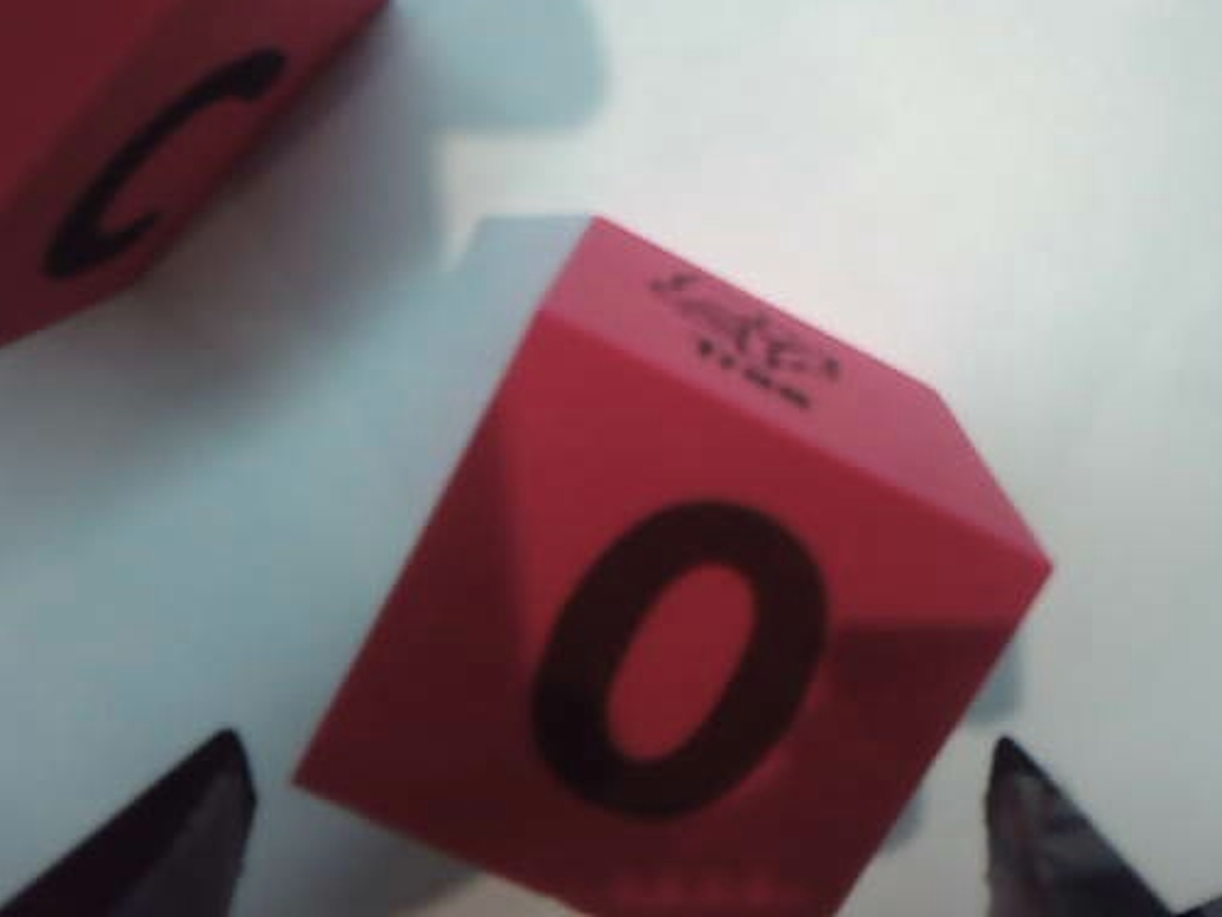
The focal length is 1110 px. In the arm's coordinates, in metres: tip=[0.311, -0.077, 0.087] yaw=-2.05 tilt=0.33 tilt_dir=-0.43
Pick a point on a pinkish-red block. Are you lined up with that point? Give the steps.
Pinkish-red block: pixel (680, 600)
Going straight down, the gripper lands at: (619, 747)
Offset right in the image: about 0.005 m
Offset up in the image: about 0.015 m
Image right, in the arm's axes = (cos(yaw), sin(yaw)) = (cos(-2.05), sin(-2.05)) = (-0.461, -0.887)
Image up, in the arm's axes = (-sin(yaw), cos(yaw)) = (0.887, -0.461)
Move = offset right * image right + offset up * image up = 0.005 * (-0.461, -0.887) + 0.015 * (0.887, -0.461) = (0.011, -0.011) m
Goal = tip + move = (0.311, -0.077) + (0.011, -0.011) = (0.322, -0.088) m
Distance to move = sqrt(0.011^2 + (-0.011)^2) = 0.016 m
Lined up (within 0.02 m)? 0.016 < 0.02, so yes
